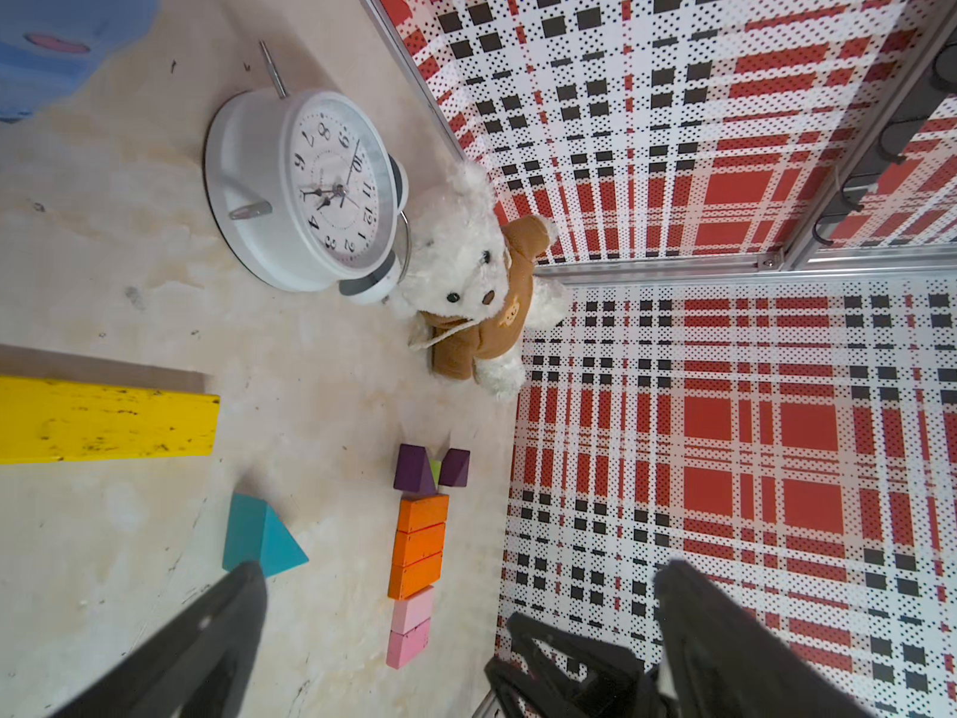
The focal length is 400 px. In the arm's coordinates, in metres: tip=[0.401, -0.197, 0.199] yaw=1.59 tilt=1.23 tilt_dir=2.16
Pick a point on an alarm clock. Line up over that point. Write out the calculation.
Alarm clock: at (304, 185)
Where the gripper would land: (52, 500)
Gap right in the image ≈ 0.079 m
Gap up in the image ≈ 0.150 m
Image right, in the arm's axes = (cos(yaw), sin(yaw)) = (cos(1.59), sin(1.59)) = (-0.019, 1.000)
Image up, in the arm's axes = (-sin(yaw), cos(yaw)) = (-1.000, -0.019)
Move = gap right × image right + gap up × image up = 0.079 × (-0.019, 1.000) + 0.150 × (-1.000, -0.019) = (-0.152, 0.076) m
New position = tip + move = (0.401, -0.197) + (-0.152, 0.076) = (0.249, -0.121) m
Length of the move = √((-0.152)² + 0.076²) = 0.170 m
Lined up before the move (within 0.02 m)? 0.170 ≥ 0.02, so no
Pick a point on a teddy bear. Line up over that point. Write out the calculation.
Teddy bear: at (475, 292)
Where the gripper would land: (52, 500)
Gap right in the image ≈ 0.243 m
Gap up in the image ≈ 0.121 m
Image right, in the arm's axes = (cos(yaw), sin(yaw)) = (cos(1.59), sin(1.59)) = (-0.019, 1.000)
Image up, in the arm's axes = (-sin(yaw), cos(yaw)) = (-1.000, -0.019)
Move = gap right × image right + gap up × image up = 0.243 × (-0.019, 1.000) + 0.121 × (-1.000, -0.019) = (-0.126, 0.241) m
New position = tip + move = (0.401, -0.197) + (-0.126, 0.241) = (0.275, 0.044) m
Length of the move = √((-0.126)² + 0.241²) = 0.272 m
Lined up before the move (within 0.02 m)? 0.272 ≥ 0.02, so no
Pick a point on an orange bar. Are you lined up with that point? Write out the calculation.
Orange bar: at (415, 544)
Where the gripper would land: (52, 500)
Gap right in the image ≈ 0.281 m
Gap up in the image ≈ -0.107 m
Image right, in the arm's axes = (cos(yaw), sin(yaw)) = (cos(1.59), sin(1.59)) = (-0.019, 1.000)
Image up, in the arm's axes = (-sin(yaw), cos(yaw)) = (-1.000, -0.019)
Move = gap right × image right + gap up × image up = 0.281 × (-0.019, 1.000) + (-0.107) × (-1.000, -0.019) = (0.102, 0.283) m
New position = tip + move = (0.401, -0.197) + (0.102, 0.283) = (0.503, 0.086) m
Length of the move = √(0.102² + 0.283²) = 0.301 m
Lined up (within 0.02 m)? 0.301 ≥ 0.02, so no
